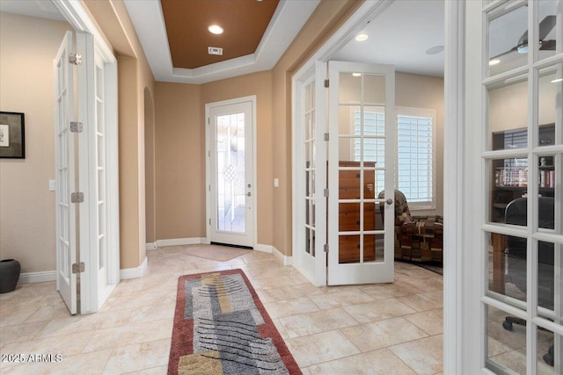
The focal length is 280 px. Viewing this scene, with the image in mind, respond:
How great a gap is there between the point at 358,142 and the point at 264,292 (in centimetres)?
181

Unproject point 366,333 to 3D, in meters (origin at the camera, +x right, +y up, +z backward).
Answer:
(0.61, -1.06, -2.01)

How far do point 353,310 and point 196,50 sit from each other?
3.73 meters

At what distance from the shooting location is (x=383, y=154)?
9.54ft

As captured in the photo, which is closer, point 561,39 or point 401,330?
point 561,39

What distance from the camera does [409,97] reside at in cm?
471

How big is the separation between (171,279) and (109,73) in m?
2.31

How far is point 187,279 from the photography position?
3.09 metres

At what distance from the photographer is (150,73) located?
4.20 m

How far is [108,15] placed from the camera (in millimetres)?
2332

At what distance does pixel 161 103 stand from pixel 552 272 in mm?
5016

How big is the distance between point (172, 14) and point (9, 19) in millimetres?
1655

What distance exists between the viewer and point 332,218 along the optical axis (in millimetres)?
2857

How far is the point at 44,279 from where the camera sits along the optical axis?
3035mm

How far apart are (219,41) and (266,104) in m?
1.05

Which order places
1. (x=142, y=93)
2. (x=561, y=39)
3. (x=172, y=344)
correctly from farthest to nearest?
(x=142, y=93) > (x=172, y=344) > (x=561, y=39)

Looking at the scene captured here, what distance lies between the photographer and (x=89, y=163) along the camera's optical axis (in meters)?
2.33

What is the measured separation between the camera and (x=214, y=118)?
4746mm

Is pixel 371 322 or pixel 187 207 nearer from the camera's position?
pixel 371 322

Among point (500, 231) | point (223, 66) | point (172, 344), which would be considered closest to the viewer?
point (500, 231)

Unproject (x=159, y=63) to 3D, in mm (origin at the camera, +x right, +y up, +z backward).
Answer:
(-1726, 1757, -3932)

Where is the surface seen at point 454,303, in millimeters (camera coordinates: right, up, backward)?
(824, -554, -1323)
